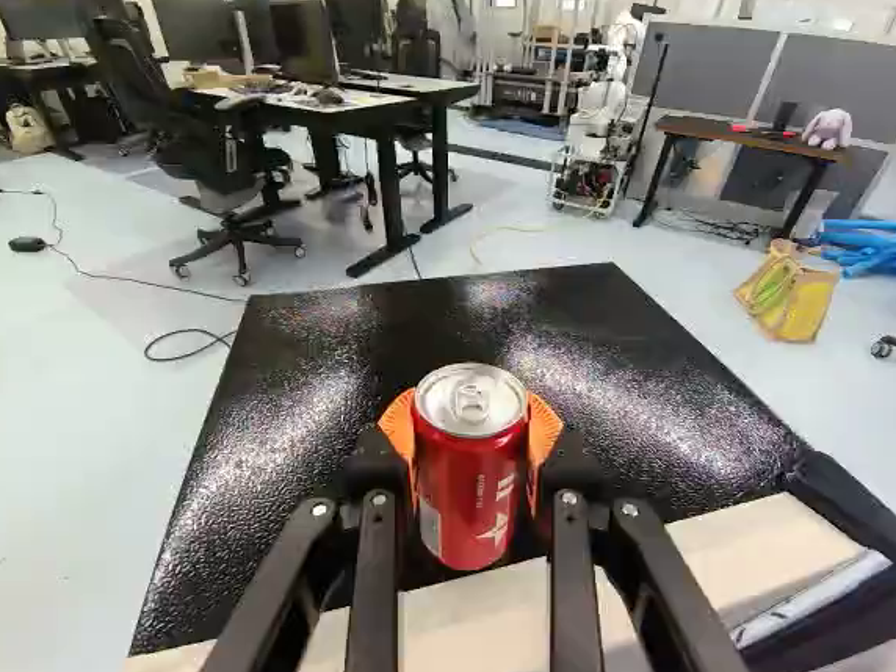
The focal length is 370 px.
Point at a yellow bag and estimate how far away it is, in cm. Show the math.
Location: (787, 293)
Endpoints: (753, 272), (824, 315)
Apparent size = √((824 − 753)² + (315 − 272)²) = 83 px
True size ≈ 38.9 cm
Distance from the camera = focal length × true size / apparent size = 370 × 38.9 / 83 = 173.4 cm
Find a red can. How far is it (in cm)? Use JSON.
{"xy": [469, 406], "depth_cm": 17.1}
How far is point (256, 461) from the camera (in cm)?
26.6
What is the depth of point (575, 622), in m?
0.091
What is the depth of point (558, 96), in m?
4.717
